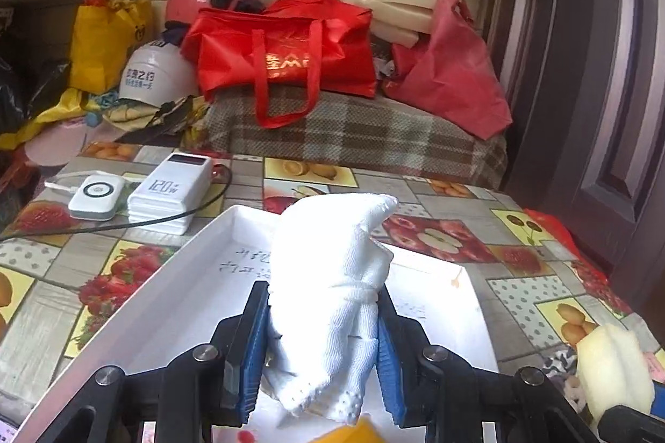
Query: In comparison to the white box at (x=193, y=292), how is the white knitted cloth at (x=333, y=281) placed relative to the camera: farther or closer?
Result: Closer.
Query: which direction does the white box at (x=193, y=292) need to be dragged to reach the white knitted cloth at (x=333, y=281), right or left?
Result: Right.
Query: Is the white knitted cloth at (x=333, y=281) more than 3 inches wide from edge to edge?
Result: No.
